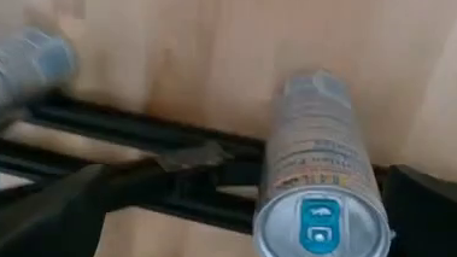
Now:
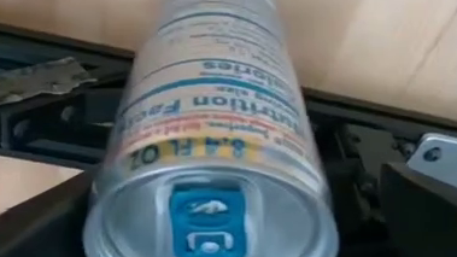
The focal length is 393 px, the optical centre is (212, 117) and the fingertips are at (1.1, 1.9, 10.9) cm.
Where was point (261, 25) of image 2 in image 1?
[343, 121]
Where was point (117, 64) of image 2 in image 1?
[242, 146]
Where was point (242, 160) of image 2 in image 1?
[339, 185]
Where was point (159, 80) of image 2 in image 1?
[291, 151]
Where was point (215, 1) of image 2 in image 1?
[315, 107]
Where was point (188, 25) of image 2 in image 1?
[303, 121]
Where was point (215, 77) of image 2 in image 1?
[322, 149]
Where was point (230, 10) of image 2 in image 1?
[325, 112]
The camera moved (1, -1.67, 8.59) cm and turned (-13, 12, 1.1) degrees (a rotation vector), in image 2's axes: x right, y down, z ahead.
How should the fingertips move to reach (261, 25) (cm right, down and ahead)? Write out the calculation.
Match in image 1: (343, 121)
Lens distortion: small
Without the rotation = (343, 121) rotated by (13, -12, -1.1) degrees = (257, 30)
Shift in y = 30 − 25 = 5 px, too small to triangulate
Estimated depth ≈ 11.8 cm
Right of the camera = (x − centre x) × depth / focal length = (261 − 212) × 11.8 / 393 = 1.5 cm
Down from the camera = (y − centre y) × depth / focal length = (25 − 117) × 11.8 / 393 = -2.8 cm
From the fingertips = (right, down, depth) − fingertips = (1.5, -2.8, 11.8) − (1.1, 1.9, 10.9) = (0.4, -4.7, 0.9) cm
Between the fingers? no
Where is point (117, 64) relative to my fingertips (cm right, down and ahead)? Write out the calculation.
Match in image 1: (242, 146)
Lens distortion: small
Without the rotation = (242, 146) rotated by (13, -12, -1.1) degrees = (159, 56)
Shift in x = 159 − 117 = 42 px
Pixels from centre = 159 − 212 = -53 px
Depth = (focal length × move right − pixels from centre × move ahead) / shift = (393 × 1 − (-53) × 8.59) / 42 = (393 − (-455.27)) / 42 = 848.27 / 42 = 20.2 cm
Right of the camera = (x − centre x) × depth / focal length = (117 − 212) × 20.2 / 393 = -4.9 cm
Down from the camera = (y − centre y) × depth / focal length = (64 − 117) × 20.2 / 393 = -2.7 cm
From the fingertips = (right, down, depth) − fingertips = (-4.9, -2.7, 20.2) − (1.1, 1.9, 10.9) = (-6.0, -4.6, 9.3) cm
Between the fingers? no
